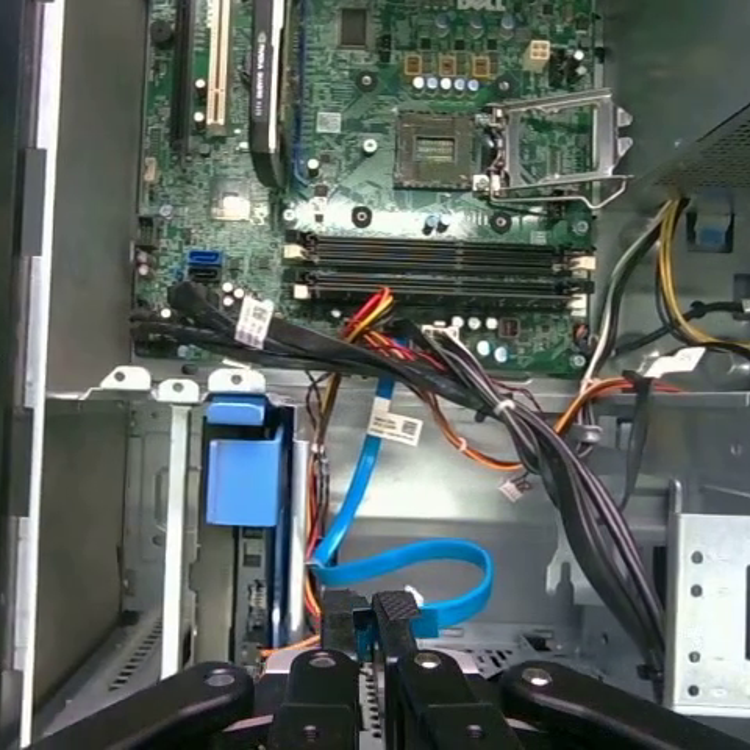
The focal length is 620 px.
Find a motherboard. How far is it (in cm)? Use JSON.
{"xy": [333, 157], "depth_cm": 33.5}
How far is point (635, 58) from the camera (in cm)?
30.7
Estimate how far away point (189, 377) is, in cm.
34.2
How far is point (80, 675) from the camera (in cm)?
25.0
